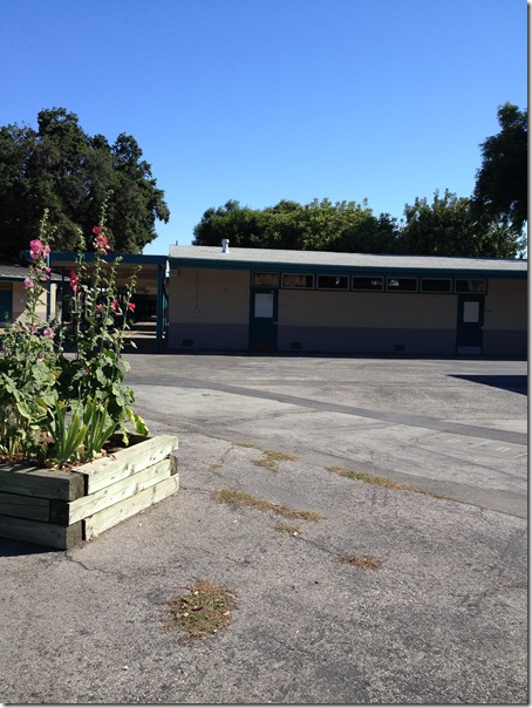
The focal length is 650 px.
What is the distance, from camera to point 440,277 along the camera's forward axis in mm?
24391

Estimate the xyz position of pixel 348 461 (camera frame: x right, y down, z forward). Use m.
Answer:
(0.96, 1.24, 7.49)

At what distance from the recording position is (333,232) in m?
44.2

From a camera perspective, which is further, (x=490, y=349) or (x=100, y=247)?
(x=490, y=349)

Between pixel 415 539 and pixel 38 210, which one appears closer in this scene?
pixel 415 539

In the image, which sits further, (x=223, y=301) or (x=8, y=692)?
(x=223, y=301)

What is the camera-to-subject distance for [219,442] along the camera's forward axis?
818 cm

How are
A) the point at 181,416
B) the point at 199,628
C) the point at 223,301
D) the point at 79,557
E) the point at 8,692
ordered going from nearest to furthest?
1. the point at 8,692
2. the point at 199,628
3. the point at 79,557
4. the point at 181,416
5. the point at 223,301

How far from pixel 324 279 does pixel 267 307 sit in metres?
2.39

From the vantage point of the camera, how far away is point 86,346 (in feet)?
17.9

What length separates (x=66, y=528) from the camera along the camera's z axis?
4418 millimetres

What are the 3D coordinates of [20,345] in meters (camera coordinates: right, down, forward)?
(-1.97, -0.07, 5.19)

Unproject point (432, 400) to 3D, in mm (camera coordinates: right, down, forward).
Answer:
(3351, 929, 12977)

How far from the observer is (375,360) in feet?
71.0

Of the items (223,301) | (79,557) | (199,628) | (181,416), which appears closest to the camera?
(199,628)

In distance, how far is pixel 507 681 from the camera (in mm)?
3086

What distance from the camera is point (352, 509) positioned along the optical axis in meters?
5.65

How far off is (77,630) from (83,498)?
1201 mm

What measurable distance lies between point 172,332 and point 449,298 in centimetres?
1057

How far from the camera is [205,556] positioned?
14.7ft

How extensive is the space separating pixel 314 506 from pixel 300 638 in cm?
228

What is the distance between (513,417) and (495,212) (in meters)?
29.7

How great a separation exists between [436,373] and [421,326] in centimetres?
705
